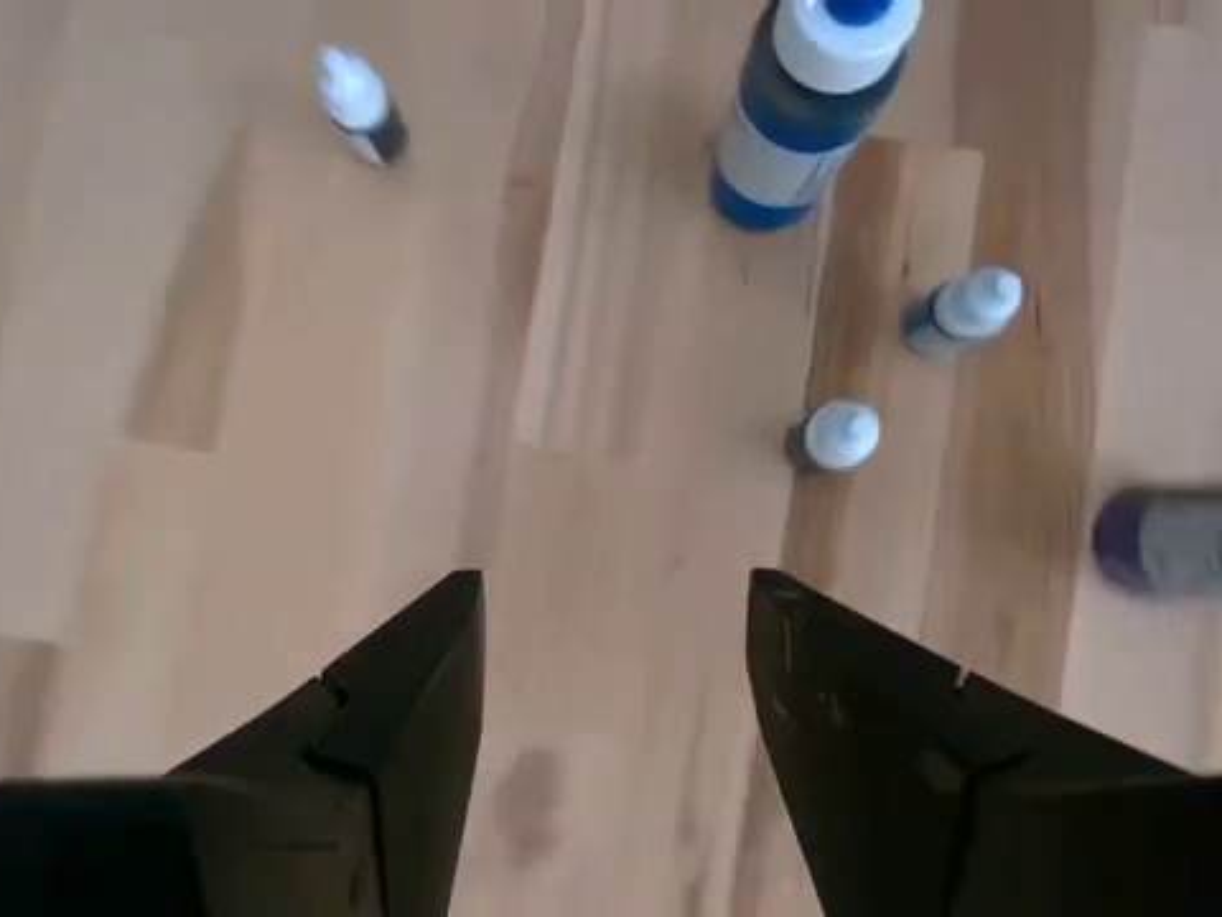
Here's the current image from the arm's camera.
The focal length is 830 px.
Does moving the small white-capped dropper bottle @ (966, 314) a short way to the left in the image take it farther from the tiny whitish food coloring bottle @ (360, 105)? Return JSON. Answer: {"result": "no"}
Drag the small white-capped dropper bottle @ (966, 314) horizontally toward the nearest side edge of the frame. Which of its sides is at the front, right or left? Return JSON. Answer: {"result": "right"}
